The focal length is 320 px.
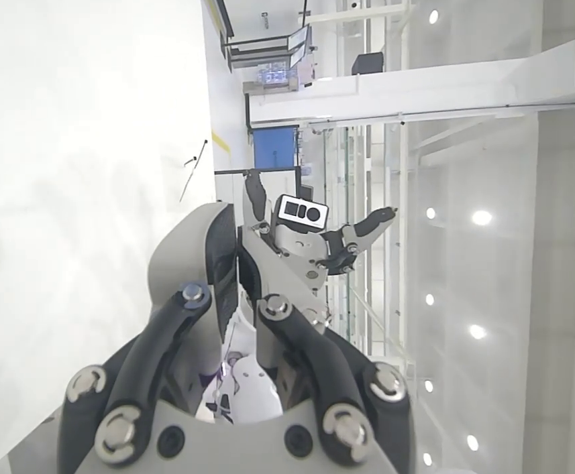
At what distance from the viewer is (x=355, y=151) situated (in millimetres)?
5296

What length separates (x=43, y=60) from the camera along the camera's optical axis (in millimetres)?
178

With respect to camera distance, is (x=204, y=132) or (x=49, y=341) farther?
(x=204, y=132)

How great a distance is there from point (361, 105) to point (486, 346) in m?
3.21

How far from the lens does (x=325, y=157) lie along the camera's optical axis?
530.5cm

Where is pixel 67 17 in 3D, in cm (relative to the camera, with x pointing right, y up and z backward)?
(-16.9, 17.1, -20.2)

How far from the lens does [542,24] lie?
9.773ft

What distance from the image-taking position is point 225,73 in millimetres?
3277

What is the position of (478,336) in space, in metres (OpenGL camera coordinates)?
(2.135, -1.119, -3.914)

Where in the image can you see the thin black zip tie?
(195, 165)

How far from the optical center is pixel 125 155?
0.935 ft

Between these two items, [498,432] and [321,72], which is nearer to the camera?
[498,432]

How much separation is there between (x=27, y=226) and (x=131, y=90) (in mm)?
206

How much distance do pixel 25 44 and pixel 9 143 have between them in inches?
2.75

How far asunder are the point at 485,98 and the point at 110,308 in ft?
13.43

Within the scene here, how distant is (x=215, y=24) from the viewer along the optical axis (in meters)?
2.81

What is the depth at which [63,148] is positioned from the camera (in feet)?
0.64
